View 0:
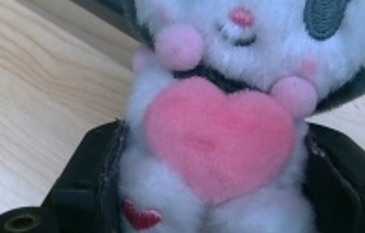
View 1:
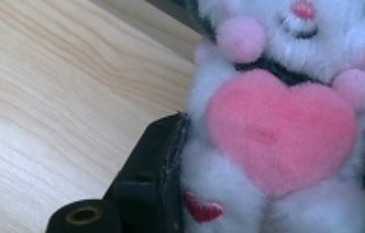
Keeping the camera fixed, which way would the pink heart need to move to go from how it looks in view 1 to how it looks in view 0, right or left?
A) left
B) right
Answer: A) left
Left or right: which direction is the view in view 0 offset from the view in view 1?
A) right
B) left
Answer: A) right
